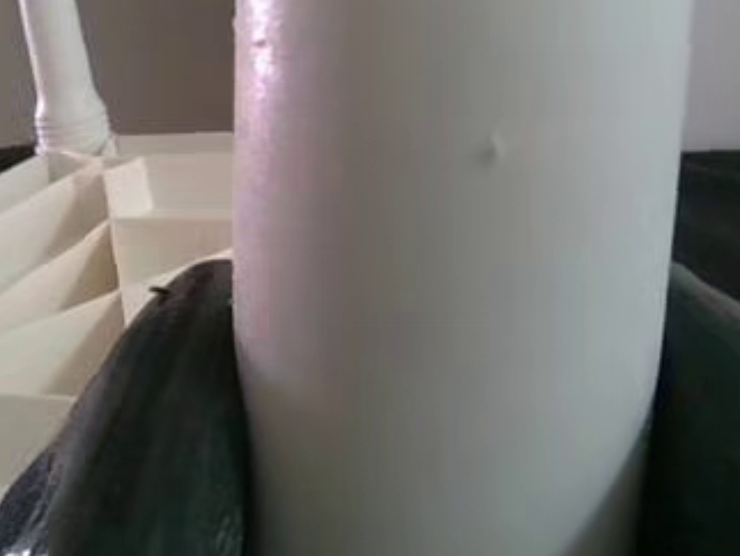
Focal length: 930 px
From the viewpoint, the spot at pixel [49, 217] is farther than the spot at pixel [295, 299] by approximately 43.4 cm.
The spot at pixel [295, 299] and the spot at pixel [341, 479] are 1.3 cm apart.
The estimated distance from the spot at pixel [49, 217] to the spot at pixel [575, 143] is 48.0 cm.
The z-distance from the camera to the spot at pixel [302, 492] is 6.9 cm.
